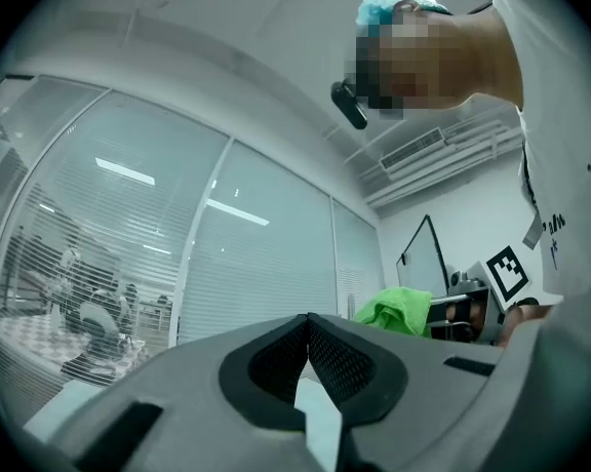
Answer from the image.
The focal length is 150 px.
depth reading for the surface at (412, 188) - 1.91 meters
the surface at (355, 142) z distance from camera - 2.14 meters
sensor-to-surface at (399, 122) distance - 1.60 meters
nearer the camera, the surface at (394, 215) or the surface at (342, 258) - The surface at (342, 258)
the surface at (254, 142) depth estimate - 1.19 meters
depth to the surface at (243, 129) - 1.14 meters
